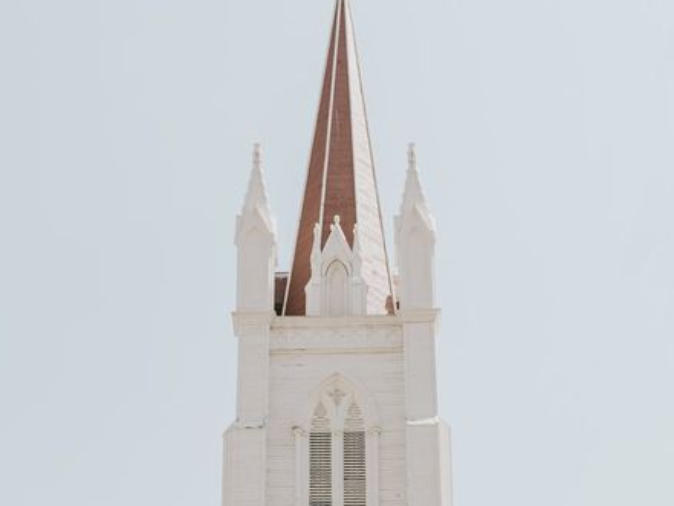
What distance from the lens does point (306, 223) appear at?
45878mm

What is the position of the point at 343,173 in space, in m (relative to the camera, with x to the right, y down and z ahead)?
(0.15, -1.99, 46.30)

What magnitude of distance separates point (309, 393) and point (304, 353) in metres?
1.00

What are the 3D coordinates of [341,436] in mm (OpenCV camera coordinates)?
(103, 4132, 41594)

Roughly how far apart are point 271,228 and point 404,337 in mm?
4344

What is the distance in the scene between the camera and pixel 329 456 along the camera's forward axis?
41.3 m

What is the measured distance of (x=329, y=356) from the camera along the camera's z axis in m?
42.5

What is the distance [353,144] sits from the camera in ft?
154

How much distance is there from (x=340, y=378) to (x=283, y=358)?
1387 mm

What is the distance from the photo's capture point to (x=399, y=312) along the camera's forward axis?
139 ft

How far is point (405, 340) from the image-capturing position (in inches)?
1662

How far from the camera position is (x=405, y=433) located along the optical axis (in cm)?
4123

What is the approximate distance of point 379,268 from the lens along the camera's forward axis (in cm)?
4498

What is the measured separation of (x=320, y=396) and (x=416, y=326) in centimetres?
274

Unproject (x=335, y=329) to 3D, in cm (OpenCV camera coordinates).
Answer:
(-4, 177, 4274)

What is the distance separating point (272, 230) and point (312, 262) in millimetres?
1225

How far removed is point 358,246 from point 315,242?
3.43 feet

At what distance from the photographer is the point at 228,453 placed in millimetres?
41004
